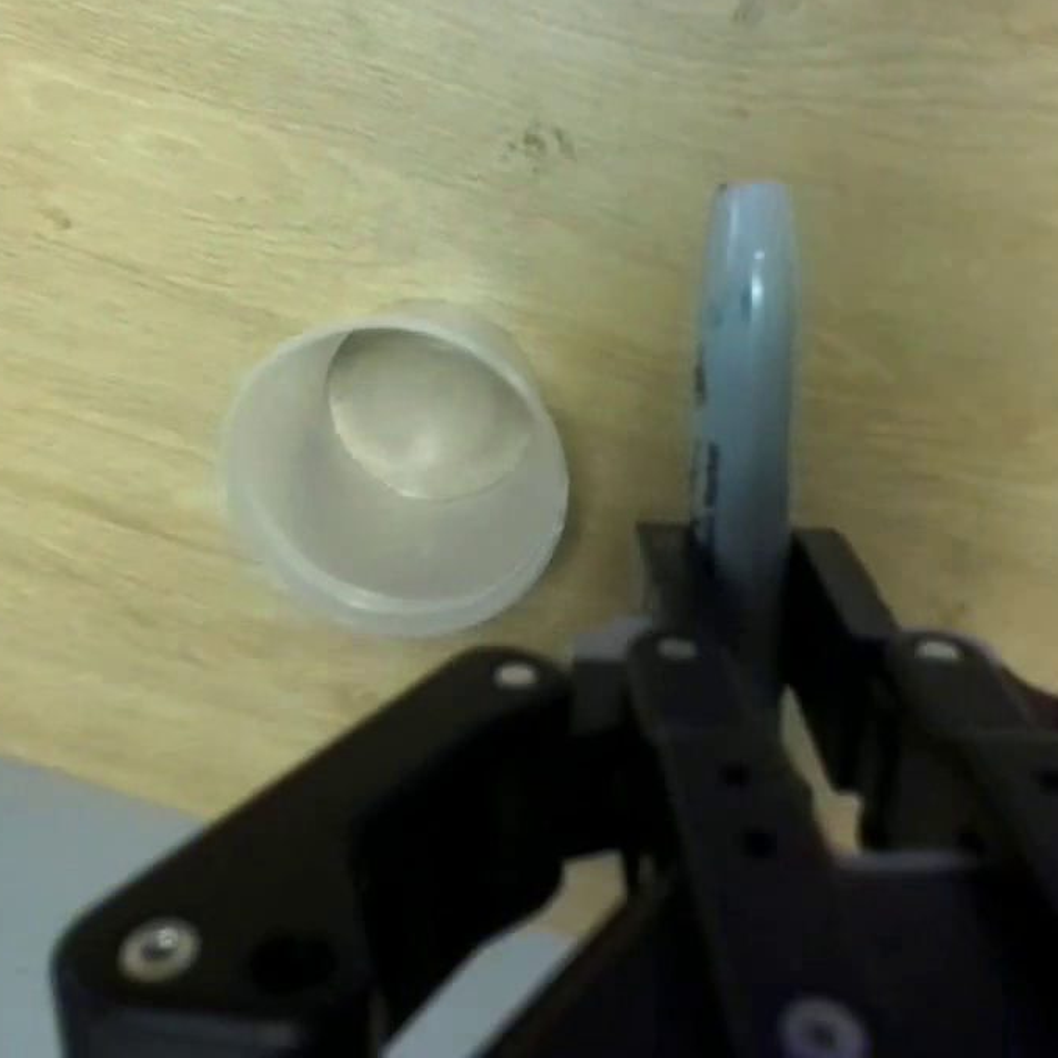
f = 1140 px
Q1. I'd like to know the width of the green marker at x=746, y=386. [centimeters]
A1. 1.3 centimeters

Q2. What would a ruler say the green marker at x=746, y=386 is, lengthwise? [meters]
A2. 0.059 meters

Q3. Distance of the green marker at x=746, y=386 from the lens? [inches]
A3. 6.1 inches

